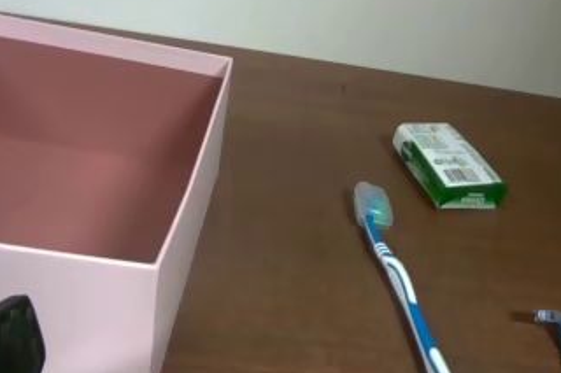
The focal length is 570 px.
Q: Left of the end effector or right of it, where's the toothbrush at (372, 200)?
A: Right
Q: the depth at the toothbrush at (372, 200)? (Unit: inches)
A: 15.7 inches
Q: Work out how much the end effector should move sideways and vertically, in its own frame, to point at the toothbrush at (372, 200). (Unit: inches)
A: 1.5 inches to the right / 5.8 inches down
